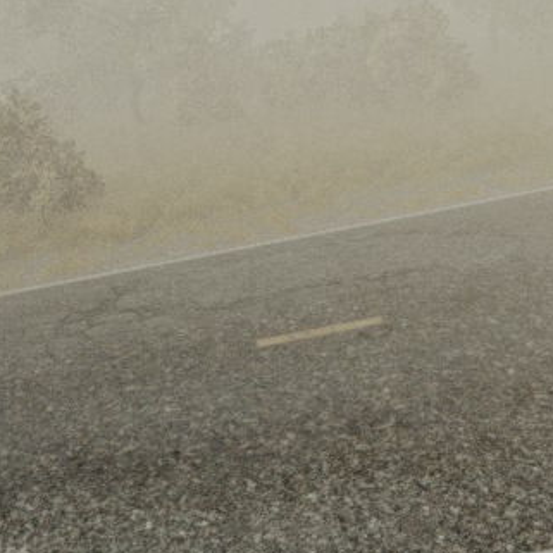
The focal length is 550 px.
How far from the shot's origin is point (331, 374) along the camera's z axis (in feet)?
22.6

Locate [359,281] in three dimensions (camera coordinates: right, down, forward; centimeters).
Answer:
(128, 7, 883)

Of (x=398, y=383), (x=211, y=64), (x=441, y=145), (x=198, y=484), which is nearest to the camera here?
(x=198, y=484)

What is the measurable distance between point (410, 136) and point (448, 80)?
15.8ft

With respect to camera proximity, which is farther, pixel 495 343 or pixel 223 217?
pixel 223 217

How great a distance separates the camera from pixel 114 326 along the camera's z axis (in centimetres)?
862

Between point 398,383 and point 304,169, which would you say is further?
point 304,169

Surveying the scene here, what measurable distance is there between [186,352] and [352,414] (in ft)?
8.50

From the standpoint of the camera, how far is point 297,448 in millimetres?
5908

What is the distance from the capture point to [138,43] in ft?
64.4

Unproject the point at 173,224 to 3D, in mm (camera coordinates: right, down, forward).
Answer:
(-2515, -1258, 13084)

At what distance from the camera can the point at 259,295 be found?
8879mm

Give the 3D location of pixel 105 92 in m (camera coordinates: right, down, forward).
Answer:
(-7.85, -8.46, 24.52)

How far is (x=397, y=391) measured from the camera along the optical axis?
6.46m

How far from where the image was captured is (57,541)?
17.2 ft

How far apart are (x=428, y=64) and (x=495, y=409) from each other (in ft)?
50.3

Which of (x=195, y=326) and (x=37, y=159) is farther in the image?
(x=37, y=159)

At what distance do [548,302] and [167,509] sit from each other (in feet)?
18.1

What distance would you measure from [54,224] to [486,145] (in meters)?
11.0

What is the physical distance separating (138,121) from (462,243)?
18.2 meters

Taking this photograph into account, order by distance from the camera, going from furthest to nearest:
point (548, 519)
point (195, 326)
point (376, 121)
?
point (376, 121)
point (195, 326)
point (548, 519)

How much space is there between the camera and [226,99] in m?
20.8
